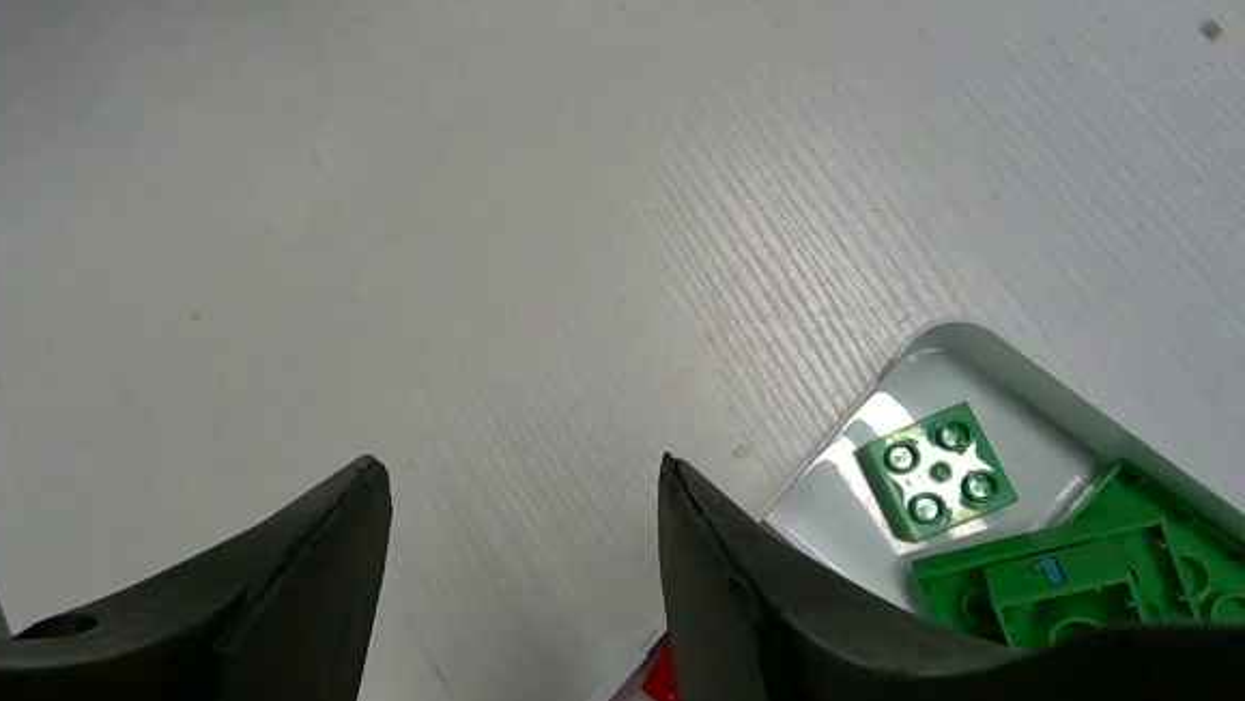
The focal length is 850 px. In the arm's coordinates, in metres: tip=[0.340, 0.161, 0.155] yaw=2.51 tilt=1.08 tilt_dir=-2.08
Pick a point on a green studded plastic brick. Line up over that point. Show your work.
Green studded plastic brick: pixel (936, 478)
Spot straight below the gripper: (633, 506)
Offset right in the image ≈ 0.093 m
Offset up in the image ≈ 0.008 m
Image right, in the arm's axes = (cos(yaw), sin(yaw)) = (cos(2.51), sin(2.51)) = (-0.807, 0.590)
Image up, in the arm's axes = (-sin(yaw), cos(yaw)) = (-0.590, -0.807)
Move = offset right * image right + offset up * image up = 0.093 * (-0.807, 0.590) + 0.008 * (-0.590, -0.807) = (-0.080, 0.048) m
Goal = tip + move = (0.340, 0.161) + (-0.080, 0.048) = (0.260, 0.209) m
Length of the move = sqrt((-0.080)^2 + 0.048^2) = 0.093 m
Already lined up (within 0.02 m)? 0.093 >= 0.02, so no
